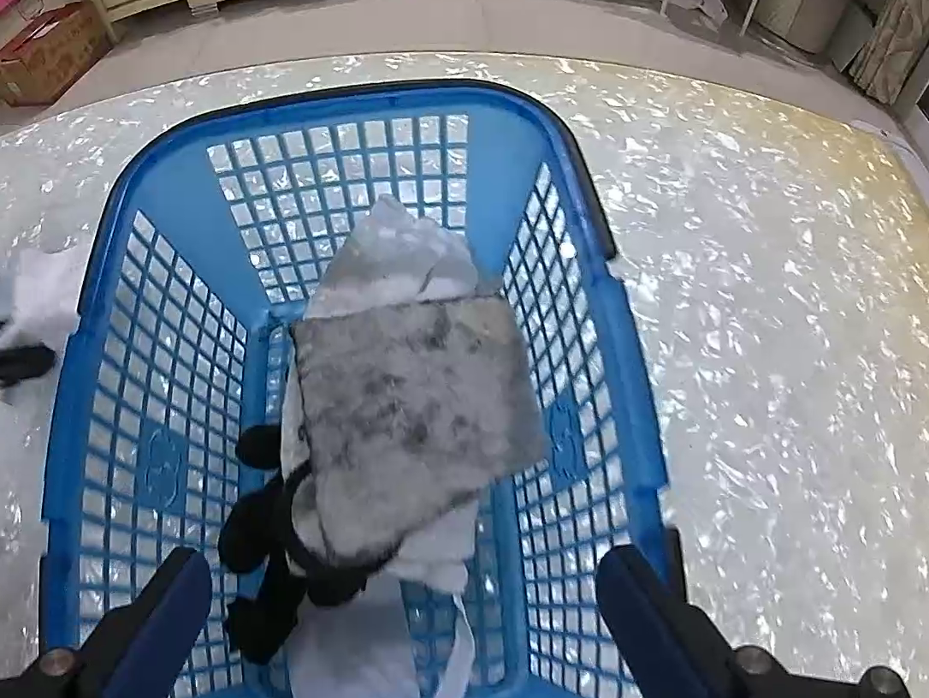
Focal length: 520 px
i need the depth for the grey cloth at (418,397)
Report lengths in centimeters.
About 20.0 cm.
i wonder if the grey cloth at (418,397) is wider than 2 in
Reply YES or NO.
YES.
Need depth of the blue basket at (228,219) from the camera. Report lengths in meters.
The camera is 0.243 m from the blue basket at (228,219).
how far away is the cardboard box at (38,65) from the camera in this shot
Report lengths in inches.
Its depth is about 39.8 in.
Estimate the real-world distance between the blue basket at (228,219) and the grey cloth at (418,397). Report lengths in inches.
Around 5.5 in.
